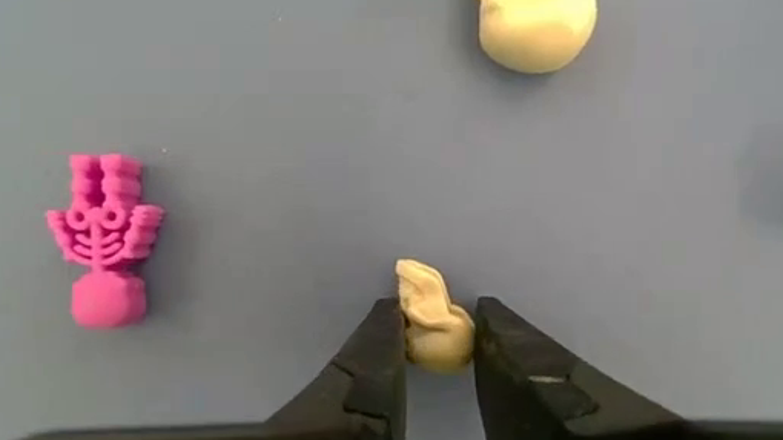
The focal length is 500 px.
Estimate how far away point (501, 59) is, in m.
0.102
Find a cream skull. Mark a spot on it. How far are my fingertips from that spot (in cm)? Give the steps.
Where the fingertips would meet: pixel (437, 332), depth ≈ 10.9 cm
Cream skull: pixel (536, 2), depth ≈ 9.1 cm
Forward = object depth − fingertip depth = 9.1 − 10.9 = -1.8 cm
Right of the fingertips ≈ 1.7 cm
Down from the fingertips ≈ -6.3 cm
Distance = √(forward² + right² + down²) = √((-1.8)² + 1.7² + (-6.3)²) = 6.8 cm
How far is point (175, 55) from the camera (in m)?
0.104
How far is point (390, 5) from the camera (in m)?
0.107
